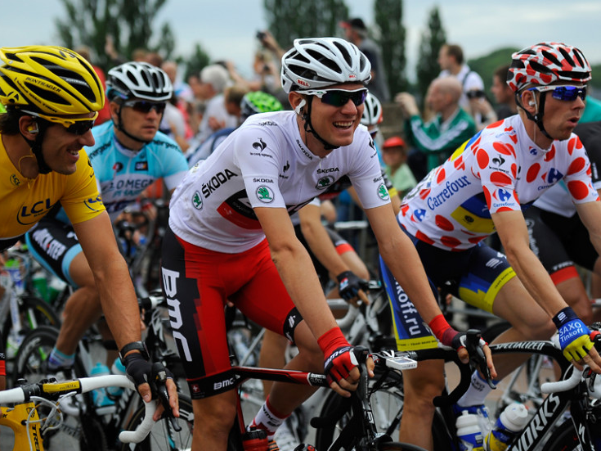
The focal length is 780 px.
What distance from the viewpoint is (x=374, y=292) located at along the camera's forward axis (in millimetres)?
5155

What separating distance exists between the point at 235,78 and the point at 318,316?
400 inches

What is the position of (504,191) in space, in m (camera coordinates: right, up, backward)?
(1.00, 0.17, -3.89)

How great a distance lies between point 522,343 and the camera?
385 centimetres

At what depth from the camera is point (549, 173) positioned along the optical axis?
4.27 metres

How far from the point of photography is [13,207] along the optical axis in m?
3.34

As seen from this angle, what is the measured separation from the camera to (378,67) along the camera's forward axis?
9.75 metres

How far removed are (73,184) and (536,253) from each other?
350cm

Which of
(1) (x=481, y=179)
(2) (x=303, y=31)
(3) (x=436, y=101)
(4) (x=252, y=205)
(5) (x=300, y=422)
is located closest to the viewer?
(4) (x=252, y=205)

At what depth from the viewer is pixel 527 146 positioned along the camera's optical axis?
415cm

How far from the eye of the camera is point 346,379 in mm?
2938

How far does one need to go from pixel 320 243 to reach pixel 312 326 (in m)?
2.24

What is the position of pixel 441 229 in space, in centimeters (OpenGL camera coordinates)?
(78, -2, -439)

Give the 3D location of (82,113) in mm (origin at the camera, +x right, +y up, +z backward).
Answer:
(-866, 445, -3069)

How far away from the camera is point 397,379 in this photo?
4.16 meters

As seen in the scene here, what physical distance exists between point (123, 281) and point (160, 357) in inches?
48.4

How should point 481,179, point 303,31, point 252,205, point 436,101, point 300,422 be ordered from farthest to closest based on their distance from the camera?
point 303,31 > point 436,101 > point 300,422 > point 481,179 > point 252,205

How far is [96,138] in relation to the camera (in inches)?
213

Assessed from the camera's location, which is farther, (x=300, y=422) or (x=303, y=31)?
(x=303, y=31)

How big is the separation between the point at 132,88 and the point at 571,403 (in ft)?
11.3

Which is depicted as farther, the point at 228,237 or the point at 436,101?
the point at 436,101

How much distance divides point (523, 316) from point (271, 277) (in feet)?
4.50
